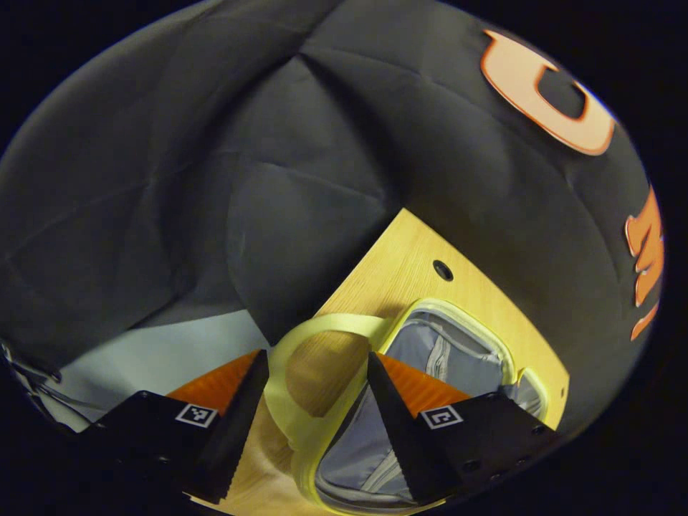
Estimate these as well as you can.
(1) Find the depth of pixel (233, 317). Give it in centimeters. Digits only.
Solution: 81.5
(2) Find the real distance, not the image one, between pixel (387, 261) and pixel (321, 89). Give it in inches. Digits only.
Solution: 17.3
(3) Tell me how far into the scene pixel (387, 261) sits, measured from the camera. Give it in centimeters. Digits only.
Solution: 37.4
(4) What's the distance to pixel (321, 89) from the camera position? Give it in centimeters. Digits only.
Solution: 37.1
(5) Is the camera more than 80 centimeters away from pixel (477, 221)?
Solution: No.
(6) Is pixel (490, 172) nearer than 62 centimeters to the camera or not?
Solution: Yes.
